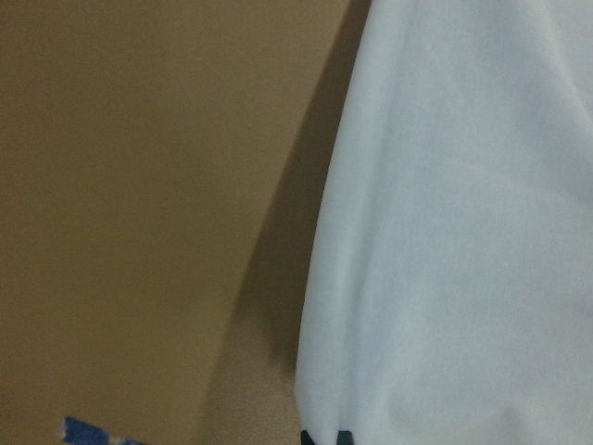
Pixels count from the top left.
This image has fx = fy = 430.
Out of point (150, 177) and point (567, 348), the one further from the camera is point (567, 348).
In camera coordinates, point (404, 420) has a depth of 19 centimetres.
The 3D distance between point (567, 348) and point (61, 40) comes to 26 centimetres.
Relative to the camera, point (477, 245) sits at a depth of 20 centimetres.
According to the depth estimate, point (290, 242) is 18 centimetres from the camera.
